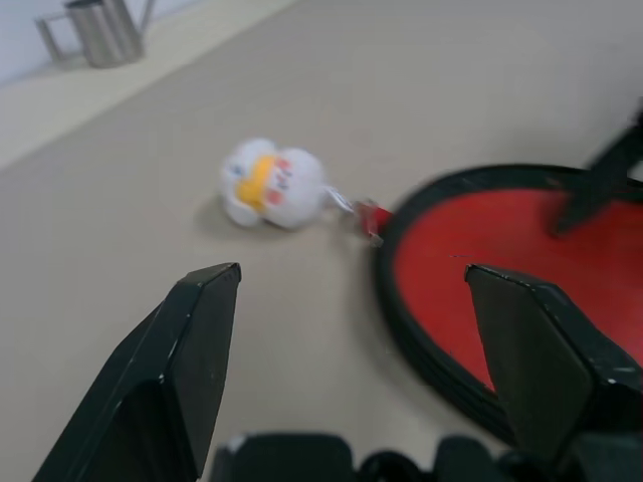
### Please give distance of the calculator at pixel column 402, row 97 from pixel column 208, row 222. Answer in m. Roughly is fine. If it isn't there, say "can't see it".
can't see it

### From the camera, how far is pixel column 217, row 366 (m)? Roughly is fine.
0.08

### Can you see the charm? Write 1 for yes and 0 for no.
1

